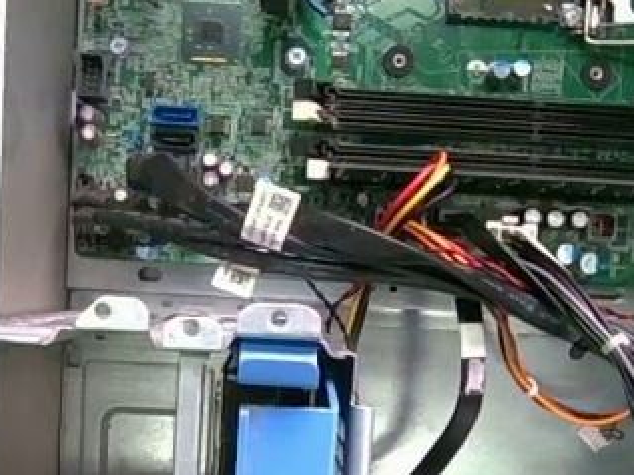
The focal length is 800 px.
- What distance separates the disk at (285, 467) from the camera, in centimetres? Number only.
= 16.1
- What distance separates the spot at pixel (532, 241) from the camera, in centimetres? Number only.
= 27.4
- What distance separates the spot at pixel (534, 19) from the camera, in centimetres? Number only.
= 31.4
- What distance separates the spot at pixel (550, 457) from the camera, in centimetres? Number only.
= 32.4
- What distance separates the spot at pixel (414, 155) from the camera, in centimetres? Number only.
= 30.0
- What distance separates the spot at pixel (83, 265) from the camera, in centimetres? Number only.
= 30.7
